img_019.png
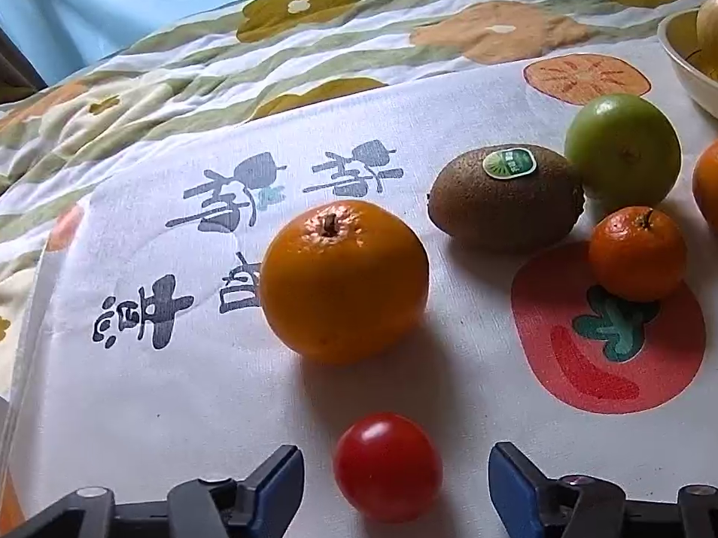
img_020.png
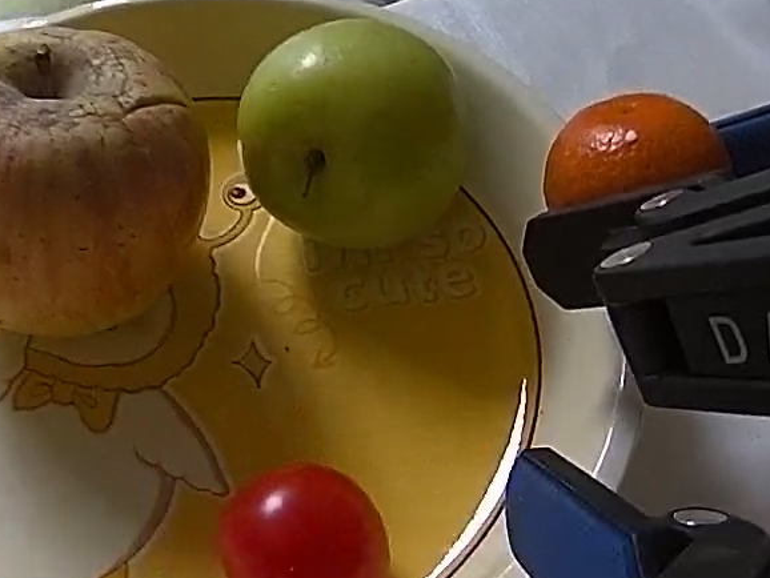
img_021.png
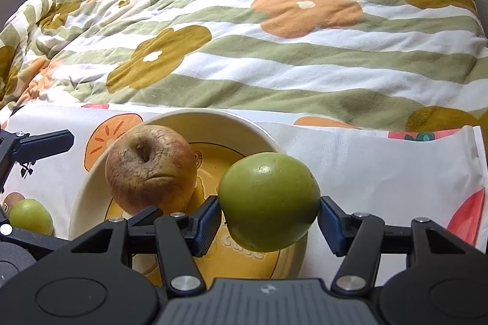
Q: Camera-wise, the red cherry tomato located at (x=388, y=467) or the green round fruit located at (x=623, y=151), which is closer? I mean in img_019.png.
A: the red cherry tomato
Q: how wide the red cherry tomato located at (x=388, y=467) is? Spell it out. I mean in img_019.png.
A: three centimetres
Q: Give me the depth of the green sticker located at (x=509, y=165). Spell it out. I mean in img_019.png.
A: twenty-one centimetres
